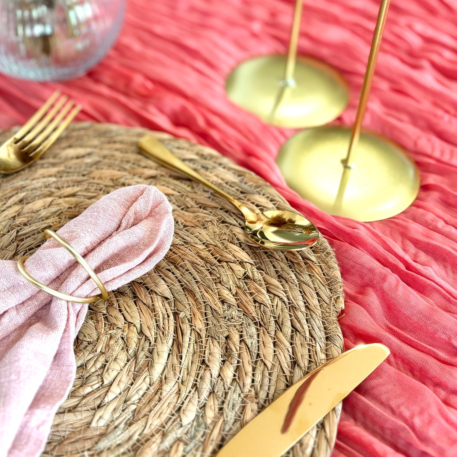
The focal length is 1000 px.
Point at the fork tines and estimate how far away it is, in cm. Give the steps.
Location: (46, 124)
Edges: (22, 150), (70, 100)
Span in the image = √((70 − 22)² + (150 − 100)²) = 69 px
Actual span ≈ 4.8 cm
Distance from the camera = focal length × actual span / span in the image = 1000 × 4.8 / 69 = 69.6 cm
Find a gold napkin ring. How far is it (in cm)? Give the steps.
Location: (79, 260)
Edges: (23, 256), (107, 298)
Span in the image = √((107 − 23)² + (298 − 256)²) = 94 px
Actual span ≈ 5.1 cm
Distance from the camera = focal length × actual span / span in the image = 1000 × 5.1 / 94 = 54.3 cm
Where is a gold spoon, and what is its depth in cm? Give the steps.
Location: (256, 221)
Edges: (139, 142), (312, 245)
Span in the image = √((312 − 139)² + (245 − 142)²) = 201 px
Actual span ≈ 12.2 cm
Distance from the camera = focal length × actual span / span in the image = 1000 × 12.2 / 201 = 60.7 cm
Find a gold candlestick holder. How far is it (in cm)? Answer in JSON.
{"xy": [355, 150], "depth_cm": 66.9}
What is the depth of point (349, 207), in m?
0.65
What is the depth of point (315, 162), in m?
0.68
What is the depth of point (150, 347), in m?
0.56
